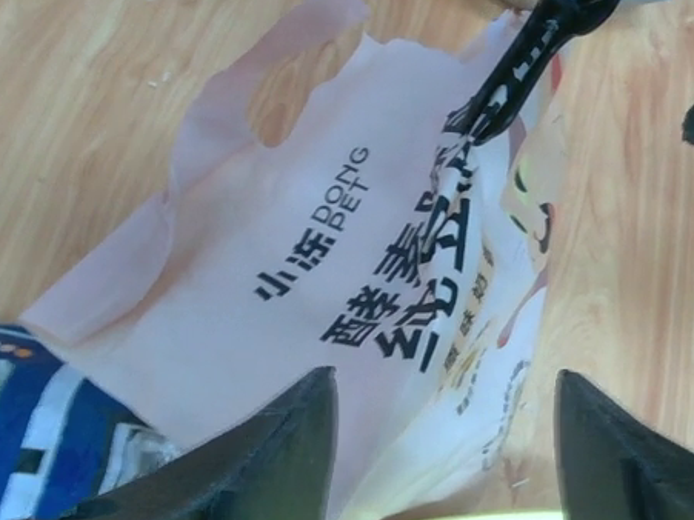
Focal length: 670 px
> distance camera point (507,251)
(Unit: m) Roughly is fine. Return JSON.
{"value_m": 0.22}
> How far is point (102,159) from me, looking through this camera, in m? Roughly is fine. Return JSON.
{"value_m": 0.36}
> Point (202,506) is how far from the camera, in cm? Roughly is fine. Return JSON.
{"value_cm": 8}
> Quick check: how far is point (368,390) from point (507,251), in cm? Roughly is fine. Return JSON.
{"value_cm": 7}
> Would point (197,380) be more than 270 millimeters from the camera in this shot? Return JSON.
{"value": false}
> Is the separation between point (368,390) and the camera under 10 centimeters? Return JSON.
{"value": false}
